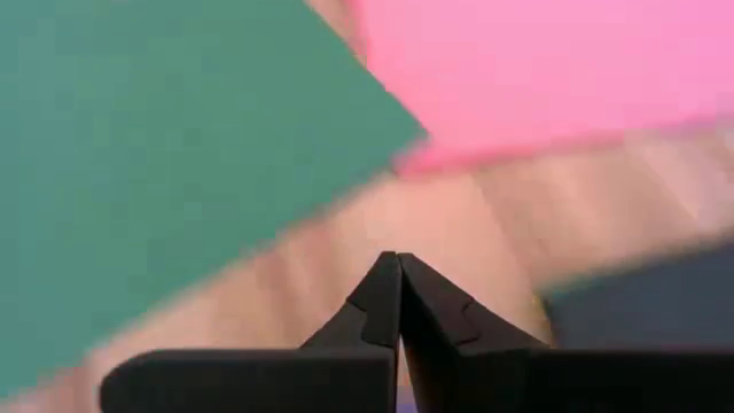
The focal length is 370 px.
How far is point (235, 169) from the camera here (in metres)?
0.179

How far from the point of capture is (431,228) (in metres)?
0.170

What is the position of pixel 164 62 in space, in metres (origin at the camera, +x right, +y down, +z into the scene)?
(-0.109, -0.079, 0.201)

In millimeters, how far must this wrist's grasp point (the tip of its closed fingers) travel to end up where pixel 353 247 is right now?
59

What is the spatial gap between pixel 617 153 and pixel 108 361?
0.249 m

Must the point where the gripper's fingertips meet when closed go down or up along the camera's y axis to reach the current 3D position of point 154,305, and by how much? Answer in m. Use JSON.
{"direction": "down", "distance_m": 0.022}

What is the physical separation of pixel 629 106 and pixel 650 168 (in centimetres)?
3.7

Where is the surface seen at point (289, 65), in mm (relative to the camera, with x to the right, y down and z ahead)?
(-41, -77, 202)

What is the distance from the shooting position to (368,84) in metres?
0.198

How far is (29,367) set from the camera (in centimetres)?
14.6

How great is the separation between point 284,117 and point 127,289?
0.106 meters

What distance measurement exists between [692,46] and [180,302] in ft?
0.987

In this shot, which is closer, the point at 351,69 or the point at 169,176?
the point at 169,176

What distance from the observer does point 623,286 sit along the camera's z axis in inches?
6.31

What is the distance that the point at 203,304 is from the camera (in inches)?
6.16

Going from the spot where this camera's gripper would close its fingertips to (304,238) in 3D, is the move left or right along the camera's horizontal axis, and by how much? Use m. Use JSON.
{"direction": "left", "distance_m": 0.038}

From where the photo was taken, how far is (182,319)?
0.154 meters

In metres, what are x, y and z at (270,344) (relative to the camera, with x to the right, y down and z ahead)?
(-0.039, 0.055, 0.151)

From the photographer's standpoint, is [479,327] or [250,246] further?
[250,246]

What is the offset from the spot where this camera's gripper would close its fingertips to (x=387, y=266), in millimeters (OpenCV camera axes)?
(-5, -4, -16)

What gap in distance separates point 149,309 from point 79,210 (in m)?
0.060

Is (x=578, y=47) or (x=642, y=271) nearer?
(x=642, y=271)

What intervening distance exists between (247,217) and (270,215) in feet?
0.034

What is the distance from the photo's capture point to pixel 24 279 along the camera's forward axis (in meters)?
0.158

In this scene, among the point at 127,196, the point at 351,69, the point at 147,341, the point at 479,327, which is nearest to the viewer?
the point at 479,327

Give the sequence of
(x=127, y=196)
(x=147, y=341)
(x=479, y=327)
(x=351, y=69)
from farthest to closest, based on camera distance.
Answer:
1. (x=351, y=69)
2. (x=127, y=196)
3. (x=147, y=341)
4. (x=479, y=327)

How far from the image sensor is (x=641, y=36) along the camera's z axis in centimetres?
21.4
